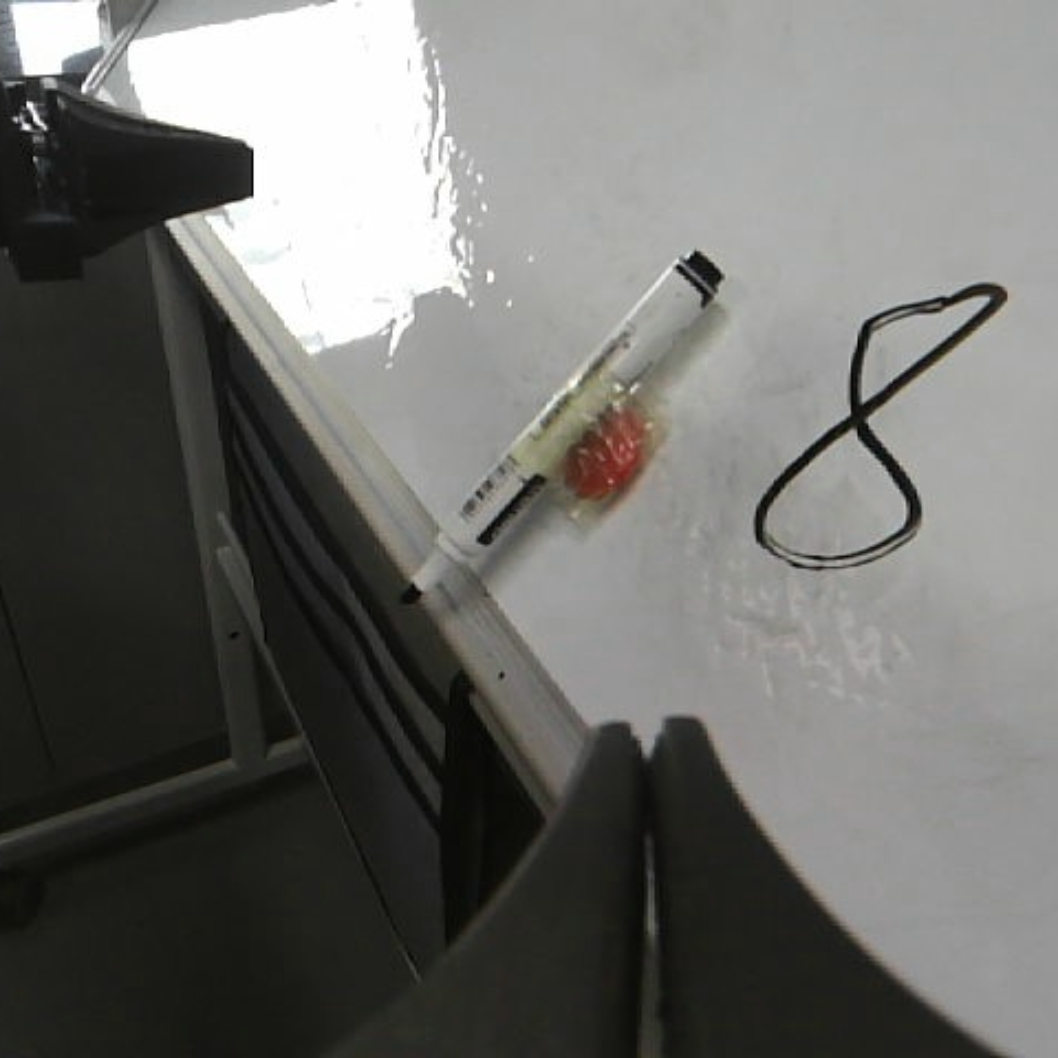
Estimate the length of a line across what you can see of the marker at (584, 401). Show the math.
True size: about 13.8 cm
Opposite edges: (408, 600), (710, 261)
Apparent size = sqrt((710 - 408)^2 + (600 - 261)^2) = 454 px
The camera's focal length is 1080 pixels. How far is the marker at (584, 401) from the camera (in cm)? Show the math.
Depth = focal length * true size / apparent size = 1080 * 13.8 / 454 = 32.8 cm
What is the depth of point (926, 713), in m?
0.248
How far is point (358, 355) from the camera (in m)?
0.453
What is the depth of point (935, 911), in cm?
23.8
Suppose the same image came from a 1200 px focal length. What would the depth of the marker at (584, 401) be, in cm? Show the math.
Depth = focal length * true size / apparent size = 1200 * 13.8 / 454 = 36.5 cm
